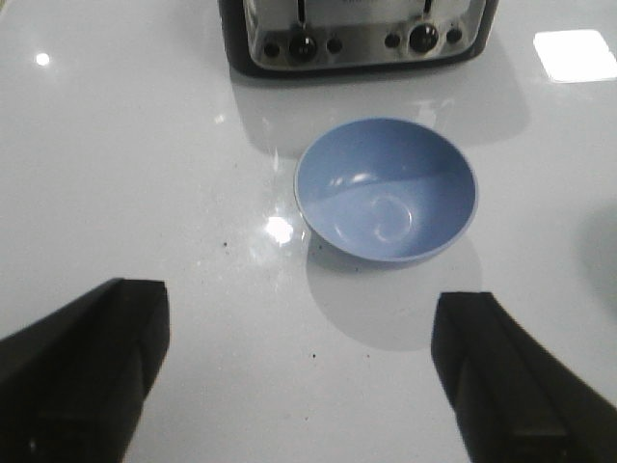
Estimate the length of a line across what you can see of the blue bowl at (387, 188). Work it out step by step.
True size ≈ 13.1 cm
Edges: (295, 190), (475, 190)
Apparent size = 475 − 295 = 180 px
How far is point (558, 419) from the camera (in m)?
0.072
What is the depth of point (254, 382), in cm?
33.0
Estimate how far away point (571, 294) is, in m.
0.357
